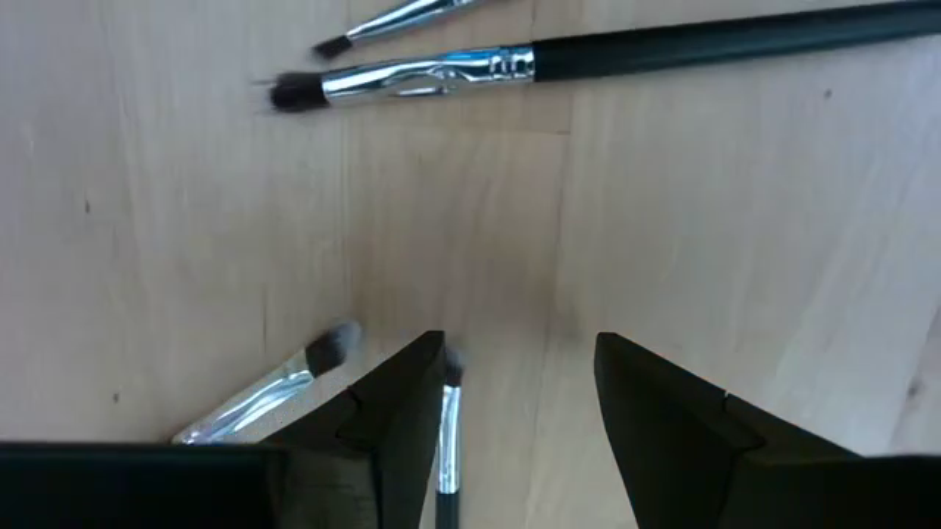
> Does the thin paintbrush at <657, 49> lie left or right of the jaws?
right
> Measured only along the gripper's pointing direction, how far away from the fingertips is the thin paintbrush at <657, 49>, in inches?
0.2
